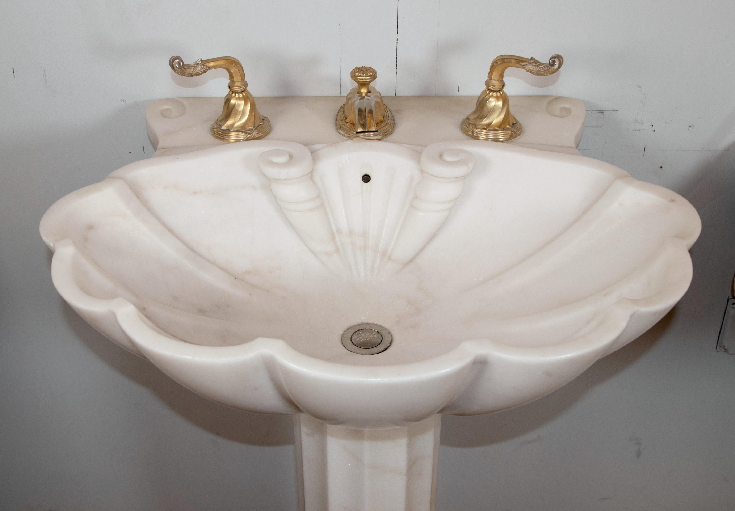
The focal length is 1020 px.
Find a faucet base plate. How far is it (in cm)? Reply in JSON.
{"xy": [364, 135], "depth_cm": 121.6}
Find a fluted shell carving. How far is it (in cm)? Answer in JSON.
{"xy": [367, 201], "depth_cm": 119.7}
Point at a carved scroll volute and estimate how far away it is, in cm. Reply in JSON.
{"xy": [431, 200], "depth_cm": 116.0}
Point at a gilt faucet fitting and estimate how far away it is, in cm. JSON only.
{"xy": [498, 101], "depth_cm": 121.8}
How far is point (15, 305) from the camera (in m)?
1.493
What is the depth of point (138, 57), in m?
1.285
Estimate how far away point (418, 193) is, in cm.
116.4
